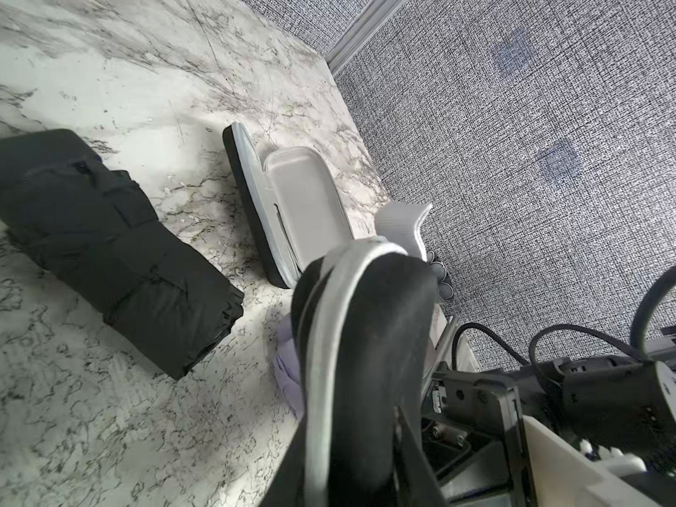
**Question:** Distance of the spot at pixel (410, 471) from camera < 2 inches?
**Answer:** No

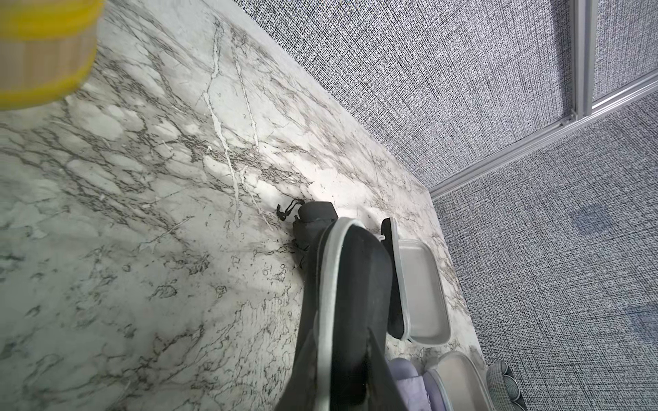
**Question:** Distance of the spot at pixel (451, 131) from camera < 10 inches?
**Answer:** No

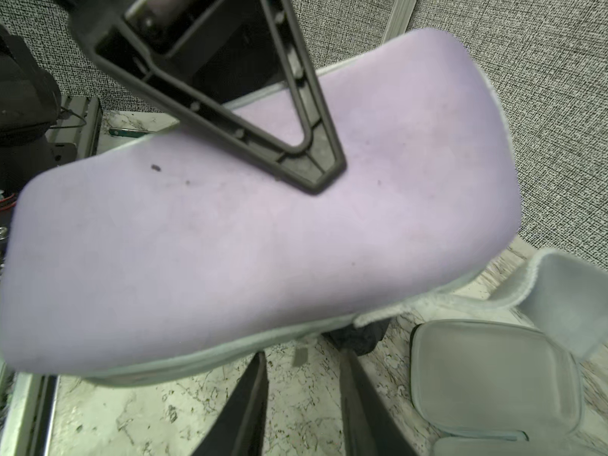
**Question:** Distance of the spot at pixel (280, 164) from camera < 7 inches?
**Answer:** Yes

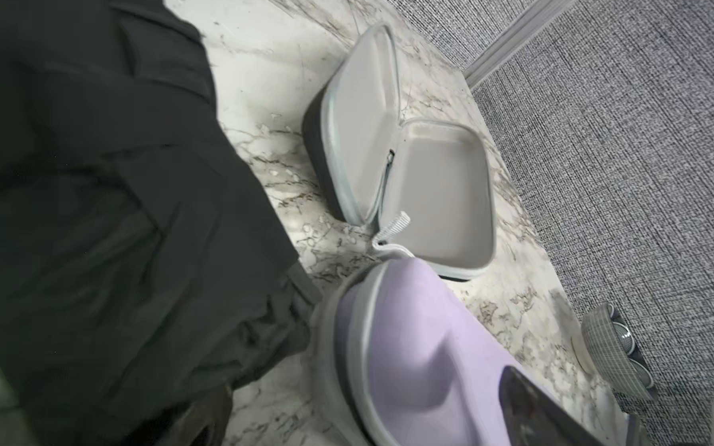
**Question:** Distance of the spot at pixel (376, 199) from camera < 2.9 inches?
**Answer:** No

